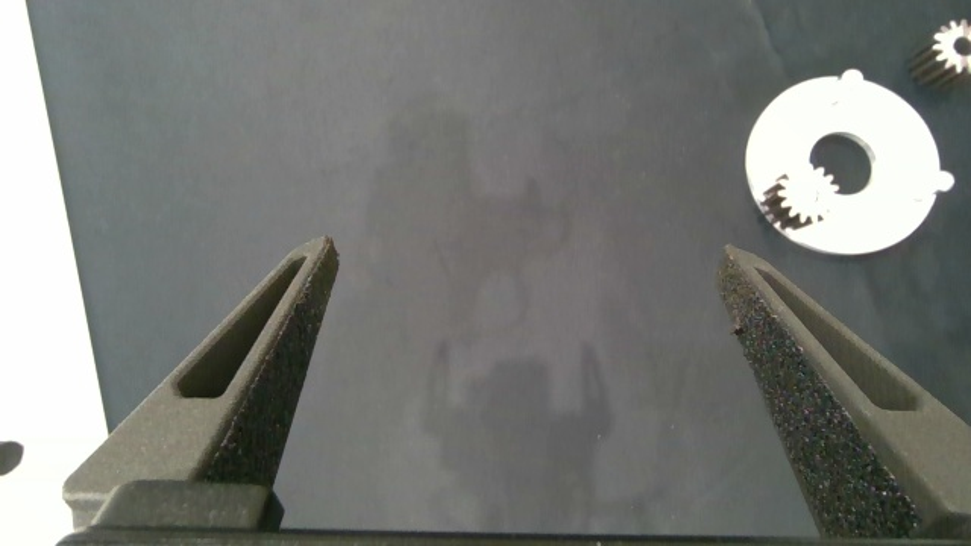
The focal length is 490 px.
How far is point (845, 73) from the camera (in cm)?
35.9
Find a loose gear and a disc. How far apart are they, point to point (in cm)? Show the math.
Loose gear: pixel (947, 55), depth ≈ 36.6 cm
Disc: pixel (895, 167), depth ≈ 37.2 cm
Offset across the image ≈ 8.8 cm
Depth offset = 37.2 - 36.6 = 0.6 cm
Distance = √(offset across the image² + depth offset²) = √(8.8² + 0.6²) = 8.8 cm
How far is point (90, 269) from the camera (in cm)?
38.6
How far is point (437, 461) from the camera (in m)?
0.360
